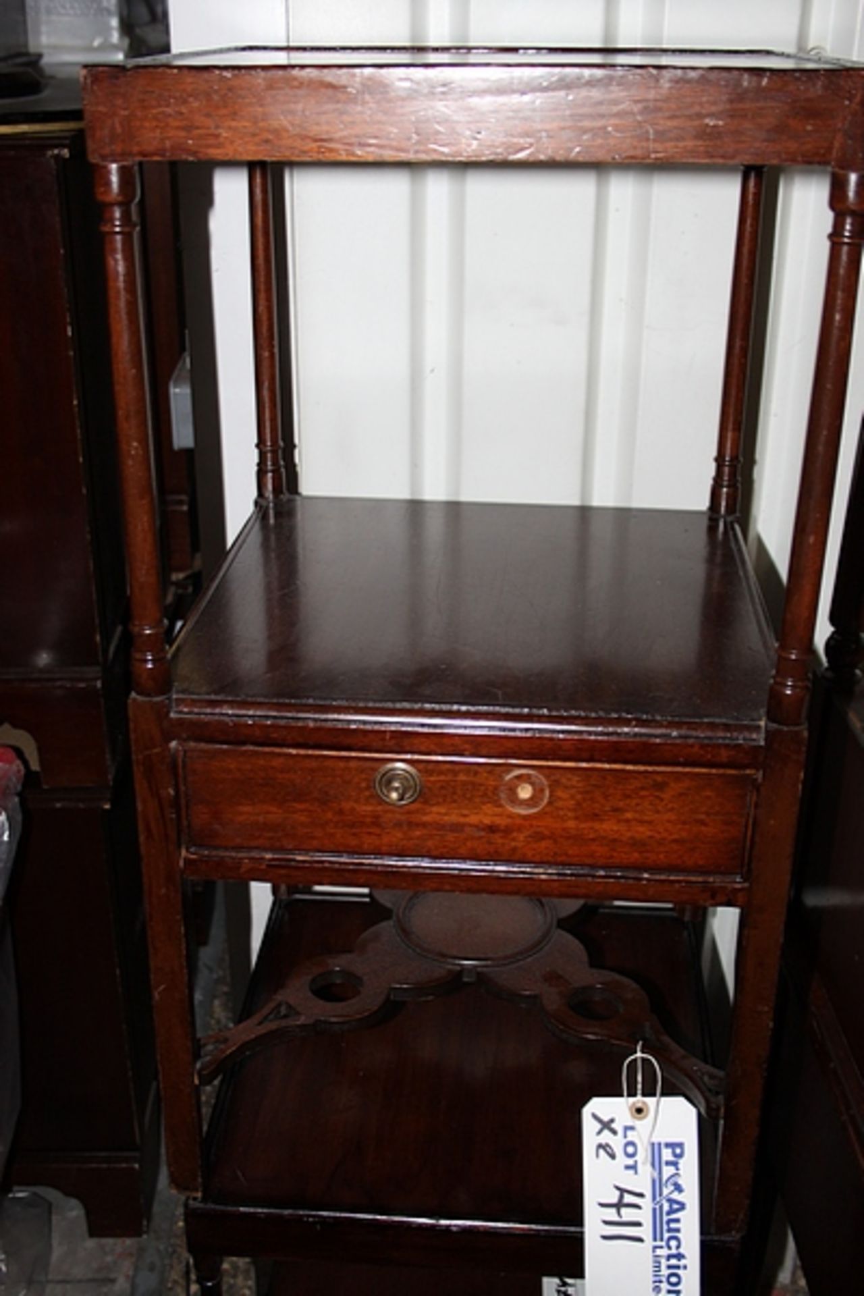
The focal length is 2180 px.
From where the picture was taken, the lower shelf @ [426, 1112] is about 1.34 m away.
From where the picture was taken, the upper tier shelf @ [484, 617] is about 1.24 m away.
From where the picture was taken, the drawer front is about 1.16 m away.
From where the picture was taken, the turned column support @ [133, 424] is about 1.10 m away.
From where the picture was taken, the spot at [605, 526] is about 1.38 m away.
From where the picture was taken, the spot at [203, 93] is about 1.04 m away.
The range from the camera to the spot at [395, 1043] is 1.40 m.
